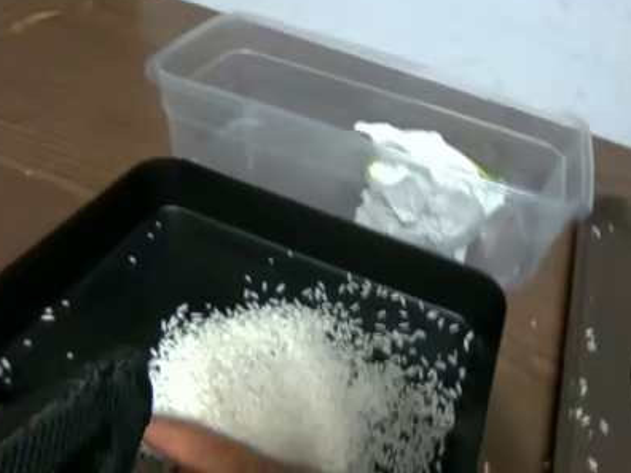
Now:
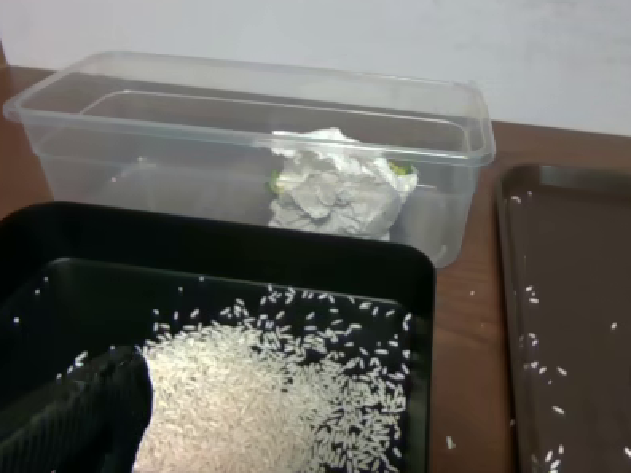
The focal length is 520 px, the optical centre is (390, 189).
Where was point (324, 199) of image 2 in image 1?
[414, 205]
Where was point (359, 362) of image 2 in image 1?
[418, 370]
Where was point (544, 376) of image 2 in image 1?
[586, 427]
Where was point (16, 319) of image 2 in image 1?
[132, 258]
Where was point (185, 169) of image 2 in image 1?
[295, 155]
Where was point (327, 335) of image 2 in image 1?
[394, 336]
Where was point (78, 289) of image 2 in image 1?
[184, 240]
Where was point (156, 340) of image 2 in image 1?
[246, 306]
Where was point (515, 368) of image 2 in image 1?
[561, 411]
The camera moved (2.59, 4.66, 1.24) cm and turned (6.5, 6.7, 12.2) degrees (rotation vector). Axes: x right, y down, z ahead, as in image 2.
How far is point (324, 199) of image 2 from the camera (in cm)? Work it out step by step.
Match in image 1: (414, 205)
Lens distortion: small
With the camera's turn undone = (414, 205) rotated by (-6.5, -6.7, -12.2) degrees = (363, 265)
Parallax in y = 265 - 199 = 66 px
Pixels from centre = 265 - 189 = 76 px
Depth = (focal length * move down - pixels from centre * move ahead) / parallax = (520 * 4.66 - 76 * 1.24) / 66 = (2423.2 - 94.24) / 66 = 2328.96 / 66 = 35.3 cm
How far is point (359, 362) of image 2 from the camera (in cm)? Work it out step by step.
Match in image 1: (418, 370)
Lens distortion: small
With the camera's turn undone = (418, 370) rotated by (-6.5, -6.7, -12.2) degrees = (403, 434)
Parallax in y = 434 - 362 = 72 px
Pixels from centre = 434 - 189 = 245 px
Depth = (focal length * move down - pixels from centre * move ahead) / parallax = (520 * 4.66 - 245 * 1.24) / 72 = (2423.2 - 303.8) / 72 = 2119.4 / 72 = 29.4 cm
